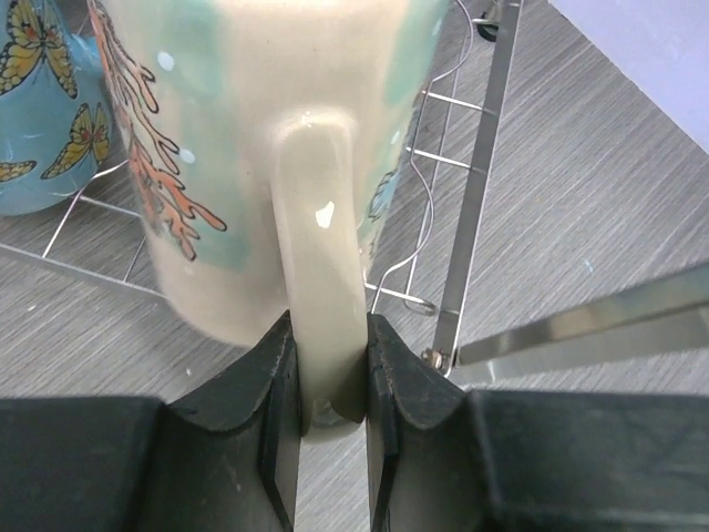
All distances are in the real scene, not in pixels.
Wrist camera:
From the point at (39, 307) to the point at (495, 305) it is 26.2 centimeters.
As far as I can tell, the point at (24, 88) is 16.2 centimeters from the camera.
Taking depth into account, the point at (343, 490) and the point at (237, 169) are 19.8 centimeters apart.
Between the point at (216, 385) and the point at (39, 307), the lens is nearest to the point at (216, 385).
From the lens, the point at (237, 169) is about 11.8 centimeters away.
The estimated depth of the point at (569, 172) from the camera is 33.5 centimeters.
The distance of the point at (24, 88) from the point at (569, 172) is about 31.6 centimeters.
